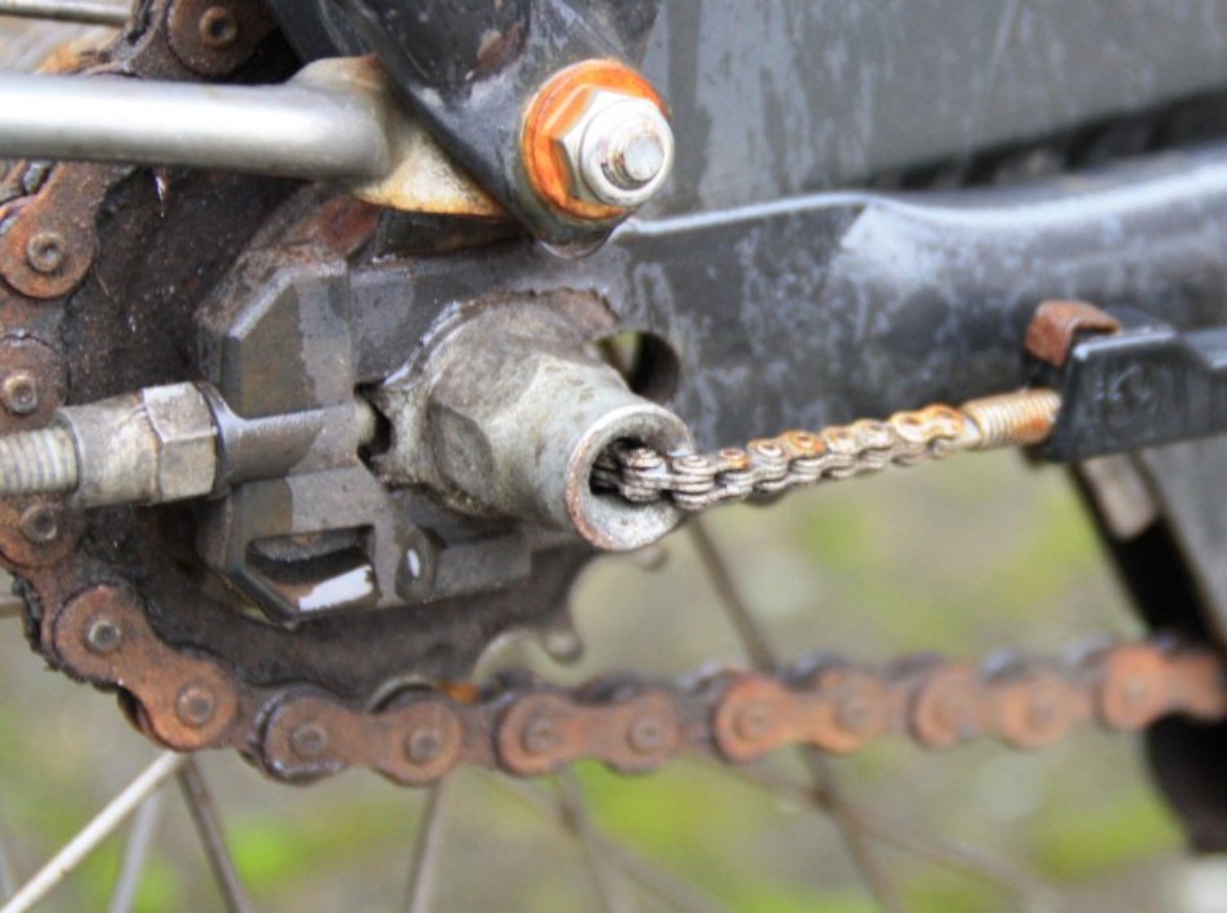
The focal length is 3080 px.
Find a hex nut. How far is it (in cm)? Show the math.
Pixel: (604, 147)
Opposite edges: (588, 221), (604, 59)
Size in the image = sqrt((604 - 588)^2 + (221 - 59)^2) = 163 px
Real size: about 1.6 cm
Depth = focal length * real size / size in the image = 3080 * 1.6 / 163 = 30.2 cm
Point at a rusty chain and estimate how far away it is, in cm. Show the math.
Pixel: (823, 451)
Opposite edges: (596, 486), (1056, 410)
Size in the image = sqrt((1056 - 596)^2 + (486 - 410)^2) = 466 px
Real size: about 5.0 cm
Depth = focal length * real size / size in the image = 3080 * 5.0 / 466 = 33.0 cm
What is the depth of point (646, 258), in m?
0.342
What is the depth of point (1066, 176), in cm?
37.8
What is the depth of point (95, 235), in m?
0.323
